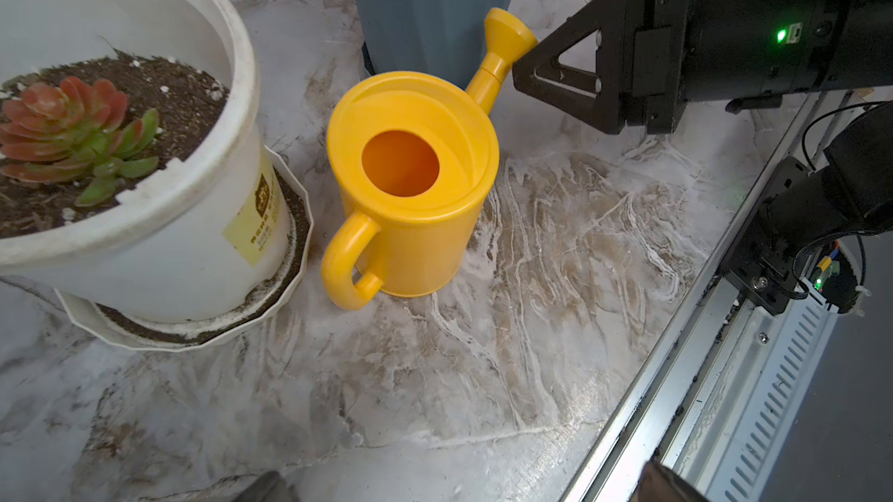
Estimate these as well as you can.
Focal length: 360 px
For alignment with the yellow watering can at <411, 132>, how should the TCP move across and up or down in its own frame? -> 0.031 m left / 0.069 m up
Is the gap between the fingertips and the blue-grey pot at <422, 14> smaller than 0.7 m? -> Yes
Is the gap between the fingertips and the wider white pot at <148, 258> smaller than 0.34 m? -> Yes
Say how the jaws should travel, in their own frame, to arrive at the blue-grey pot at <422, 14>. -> 0.031 m left / 0.133 m up / 0.237 m forward
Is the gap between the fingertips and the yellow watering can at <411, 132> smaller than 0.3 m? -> Yes
